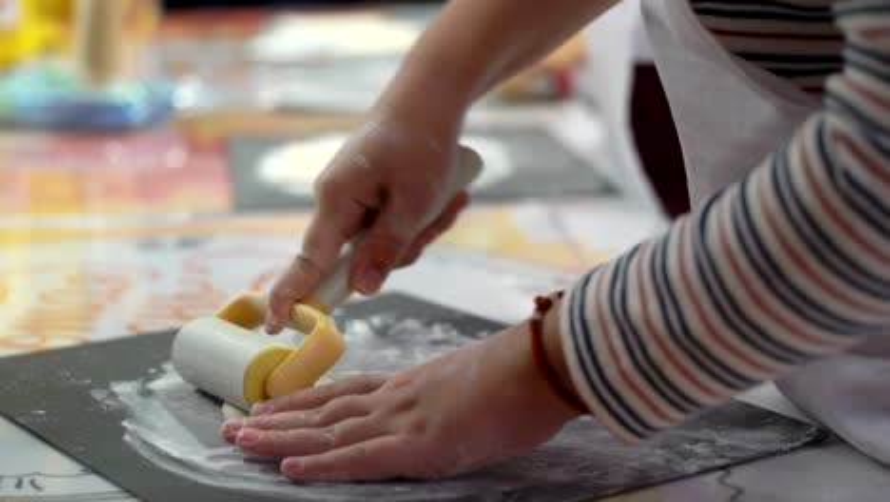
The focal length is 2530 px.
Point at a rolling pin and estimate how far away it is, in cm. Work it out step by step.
Position in the image: (267, 360)
Edges: (202, 390), (480, 170)
Span in pixels = √((480 − 202)² + (390 − 170)²) = 355 px
Real span ≈ 16.5 cm
Distance = focal length × real span ÷ span in pixels = 2530 × 16.5 ÷ 355 = 117.6 cm
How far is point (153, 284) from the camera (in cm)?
143.5
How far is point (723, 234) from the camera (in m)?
1.014
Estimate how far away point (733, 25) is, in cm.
115.2
